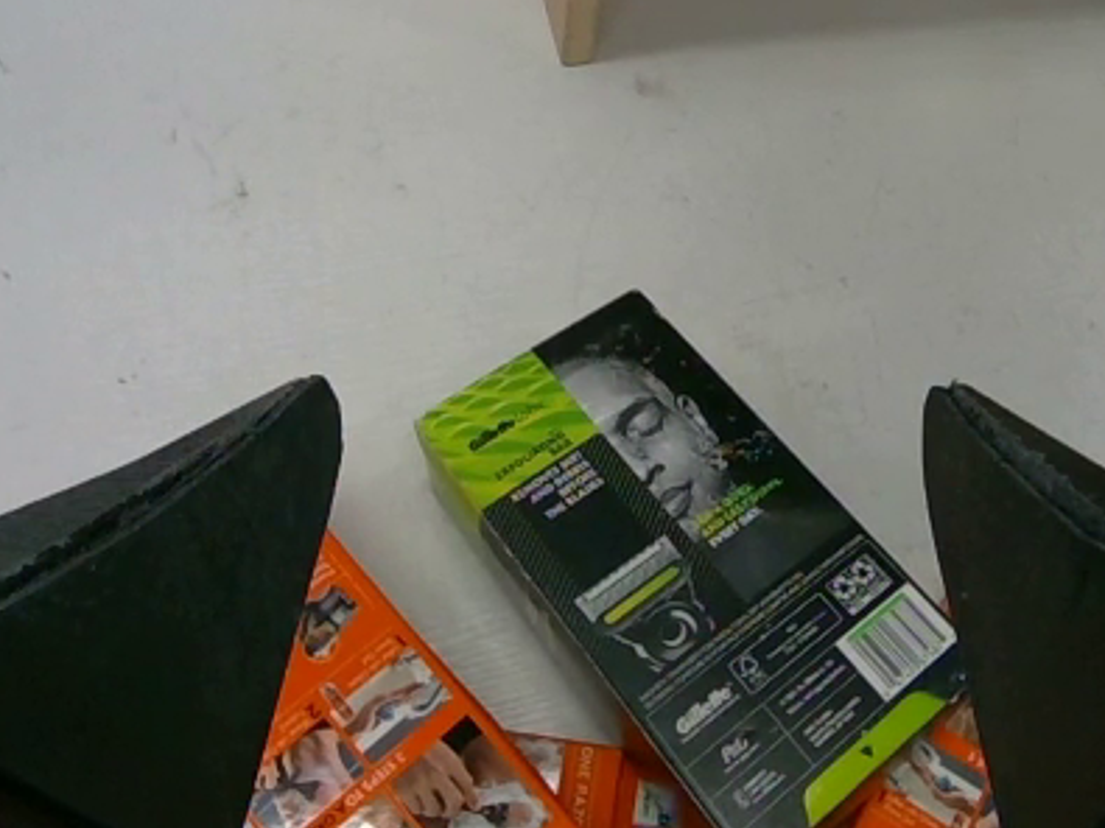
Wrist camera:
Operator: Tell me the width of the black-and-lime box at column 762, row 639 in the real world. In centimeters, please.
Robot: 9.3 centimetres
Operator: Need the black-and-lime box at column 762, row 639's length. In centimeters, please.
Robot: 17.6 centimetres
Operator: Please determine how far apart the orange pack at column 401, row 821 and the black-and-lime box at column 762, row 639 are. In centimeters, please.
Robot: 11.6 centimetres
